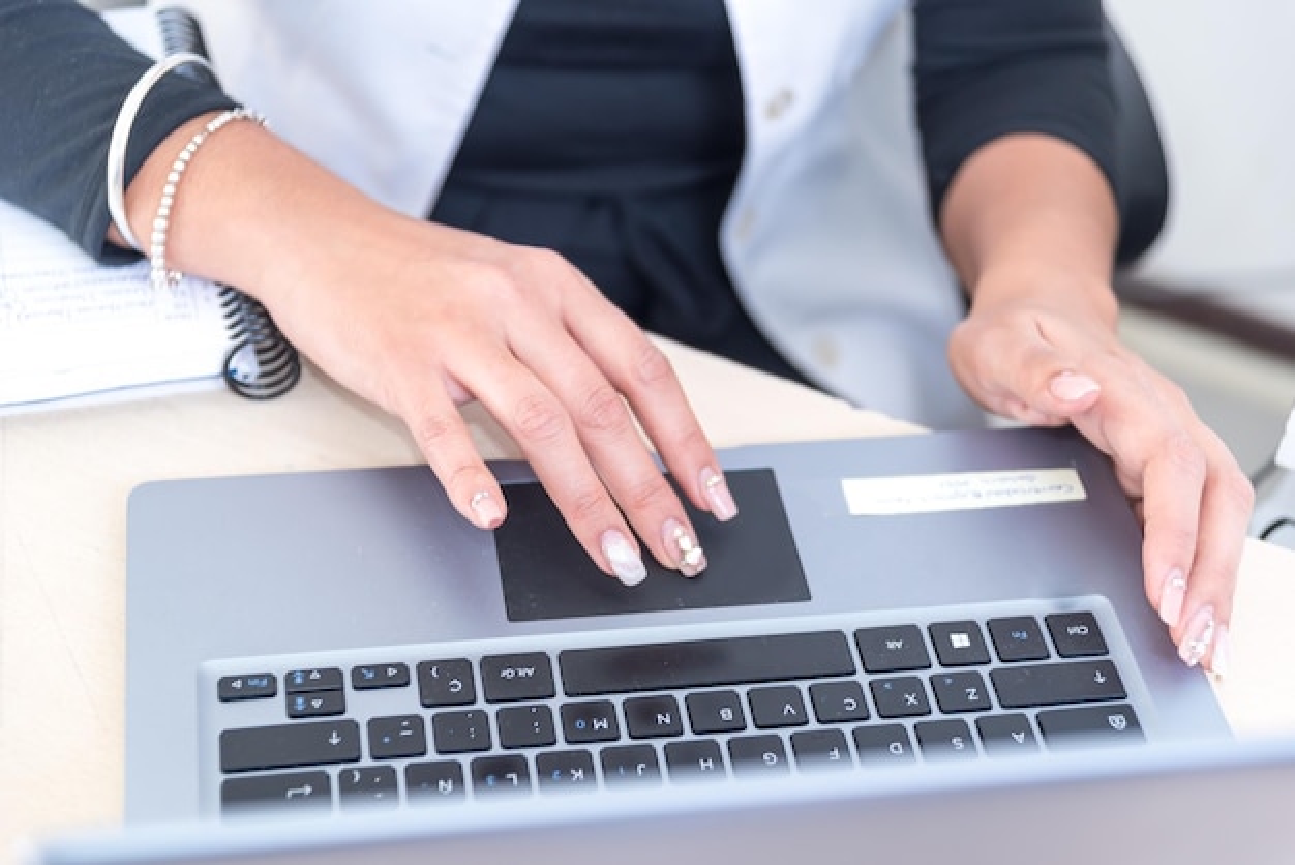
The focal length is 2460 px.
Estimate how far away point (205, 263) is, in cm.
87.0
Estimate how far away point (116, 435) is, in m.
0.845
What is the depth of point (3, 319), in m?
0.850
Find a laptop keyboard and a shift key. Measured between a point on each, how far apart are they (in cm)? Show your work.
Laptop keyboard: at (665, 706), depth ≈ 75.6 cm
Shift key: at (290, 746), depth ≈ 73.3 cm
Gap across the image ≈ 11.2 cm
Depth gap = 75.6 − 73.3 = 2.3 cm
Distance = √(gap across the image² + depth gap²) = √(11.2² + 2.3²) = 11.4 cm
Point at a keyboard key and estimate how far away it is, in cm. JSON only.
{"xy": [704, 663], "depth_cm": 77.2}
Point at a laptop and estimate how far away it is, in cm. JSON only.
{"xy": [656, 669], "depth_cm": 76.8}
